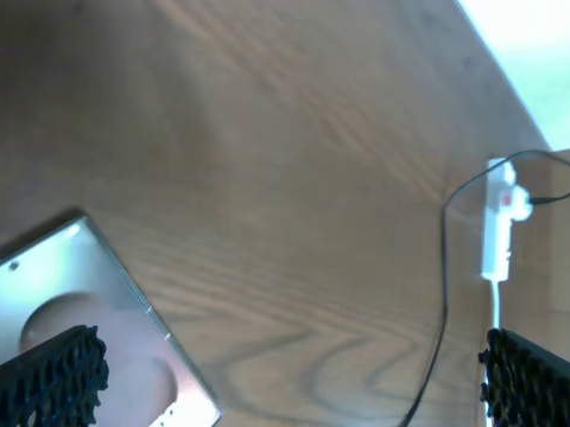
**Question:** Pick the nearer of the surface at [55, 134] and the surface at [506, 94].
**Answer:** the surface at [55, 134]

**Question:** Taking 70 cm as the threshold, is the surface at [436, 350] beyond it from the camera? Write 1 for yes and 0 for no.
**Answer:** 0

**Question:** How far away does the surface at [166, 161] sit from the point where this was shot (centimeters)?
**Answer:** around 25.5 cm

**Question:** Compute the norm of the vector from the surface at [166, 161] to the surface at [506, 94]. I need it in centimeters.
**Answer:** around 74.4 cm

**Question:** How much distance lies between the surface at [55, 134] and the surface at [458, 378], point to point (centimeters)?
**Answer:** around 56.7 cm

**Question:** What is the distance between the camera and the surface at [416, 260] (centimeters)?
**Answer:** around 46.8 cm

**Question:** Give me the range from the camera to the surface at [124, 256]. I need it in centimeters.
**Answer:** around 23.4 cm

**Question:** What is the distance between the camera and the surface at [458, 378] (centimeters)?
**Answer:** around 53.6 cm

